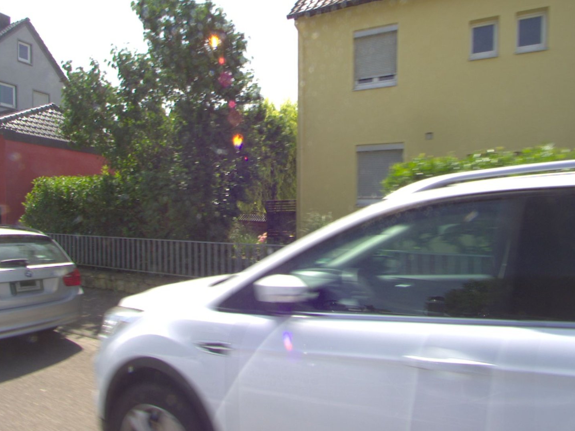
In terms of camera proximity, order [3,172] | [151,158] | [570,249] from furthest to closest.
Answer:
1. [3,172]
2. [151,158]
3. [570,249]

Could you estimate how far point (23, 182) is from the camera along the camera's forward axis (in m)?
14.9

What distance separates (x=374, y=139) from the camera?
959cm

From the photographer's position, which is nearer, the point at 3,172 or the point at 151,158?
the point at 151,158

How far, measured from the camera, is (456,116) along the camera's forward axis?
352 inches

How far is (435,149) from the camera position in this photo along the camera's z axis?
29.8 ft

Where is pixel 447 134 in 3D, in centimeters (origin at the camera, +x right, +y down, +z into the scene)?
(353, -173, 900)

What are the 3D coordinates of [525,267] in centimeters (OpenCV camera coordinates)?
(148, 31, 257)

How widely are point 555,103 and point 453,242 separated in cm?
854

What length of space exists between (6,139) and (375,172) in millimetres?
13789

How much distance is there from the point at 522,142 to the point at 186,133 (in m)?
6.81

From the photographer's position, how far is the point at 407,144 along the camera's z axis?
30.5ft

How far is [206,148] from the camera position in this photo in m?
7.31

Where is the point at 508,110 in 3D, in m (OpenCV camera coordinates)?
(4.58, -2.10, 8.57)

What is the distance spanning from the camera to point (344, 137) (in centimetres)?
988

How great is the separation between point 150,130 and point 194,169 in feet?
5.83

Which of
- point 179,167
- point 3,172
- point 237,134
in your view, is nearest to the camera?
point 237,134

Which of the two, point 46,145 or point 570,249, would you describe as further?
point 46,145

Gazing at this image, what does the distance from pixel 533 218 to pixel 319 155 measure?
8835 mm

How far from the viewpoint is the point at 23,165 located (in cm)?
1490

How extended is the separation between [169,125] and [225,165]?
208 cm

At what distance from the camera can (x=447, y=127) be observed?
9.01m

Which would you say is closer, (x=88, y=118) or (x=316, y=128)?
(x=88, y=118)
